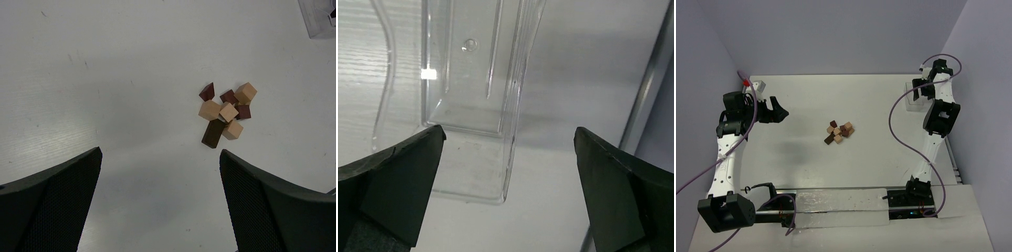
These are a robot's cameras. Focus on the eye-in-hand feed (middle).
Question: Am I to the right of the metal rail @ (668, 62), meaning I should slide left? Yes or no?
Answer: No

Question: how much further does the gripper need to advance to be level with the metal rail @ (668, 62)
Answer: 5.6 cm

